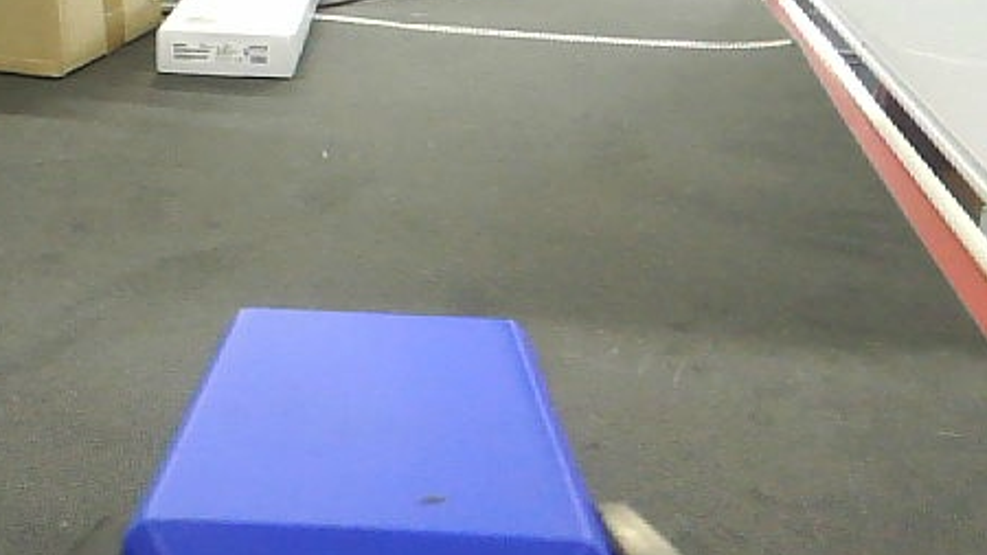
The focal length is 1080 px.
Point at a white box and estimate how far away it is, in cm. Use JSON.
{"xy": [242, 20], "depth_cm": 111.6}
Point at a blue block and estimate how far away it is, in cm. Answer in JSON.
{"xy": [369, 553], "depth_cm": 9.6}
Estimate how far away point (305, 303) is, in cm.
68.2
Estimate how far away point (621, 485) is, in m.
0.508
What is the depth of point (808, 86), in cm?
111.6
